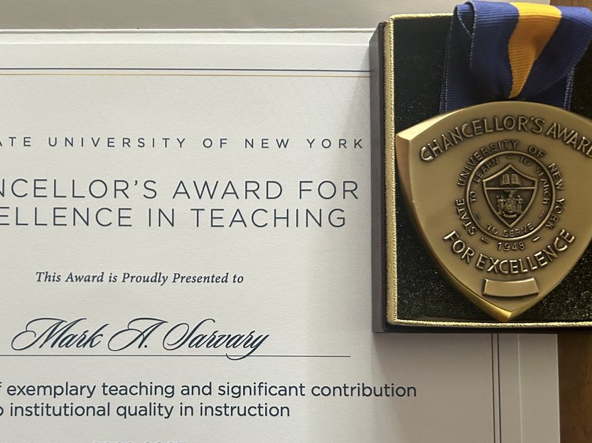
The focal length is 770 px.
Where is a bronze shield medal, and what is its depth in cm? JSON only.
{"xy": [505, 197], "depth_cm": 26.1}
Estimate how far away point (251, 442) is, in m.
0.27
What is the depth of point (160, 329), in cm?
27.6
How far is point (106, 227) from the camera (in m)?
0.28
